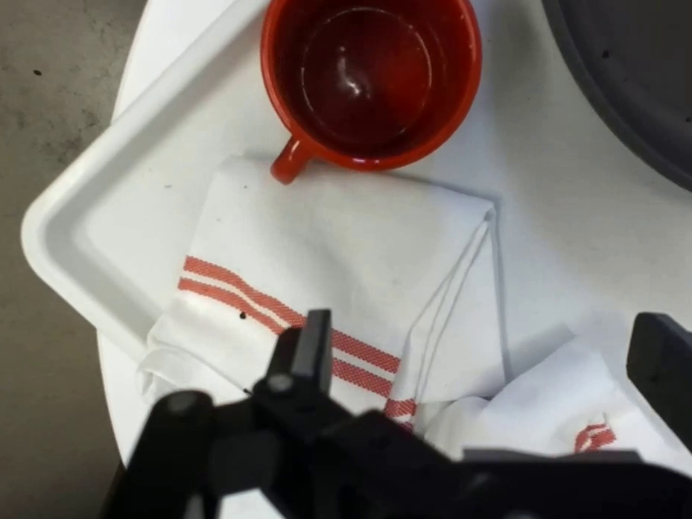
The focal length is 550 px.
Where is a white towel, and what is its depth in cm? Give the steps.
Location: (360, 244)
Opposite edges: (180, 278), (497, 309)
Apparent size = sqrt((497 - 180)**2 + (309 - 278)**2) = 319 px
Actual size ~ 19.3 cm
Distance = focal length * actual size / apparent size = 550 * 19.3 / 319 = 33.3 cm
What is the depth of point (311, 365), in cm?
12.4
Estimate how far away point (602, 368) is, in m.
0.29
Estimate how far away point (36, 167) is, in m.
1.04
